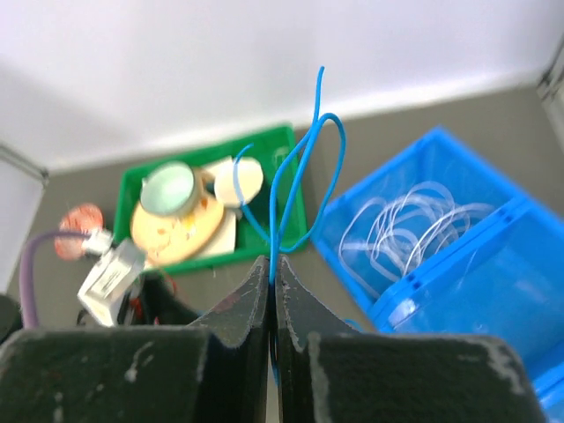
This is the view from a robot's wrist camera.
Depth estimate for the point at (234, 190), please.
54.4 centimetres or so.

How far are the point at (12, 213) and the point at (330, 87) from each other?
Close to 83.2 centimetres.

Which is the far one, the point at (330, 87) or the point at (12, 213)?
The point at (12, 213) is further away.

Depth of the point at (434, 117) from the viewer?
Roughly 62.9 centimetres.

Along the viewing direction, how far away is the point at (100, 298)?
I'd estimate 27.9 centimetres.

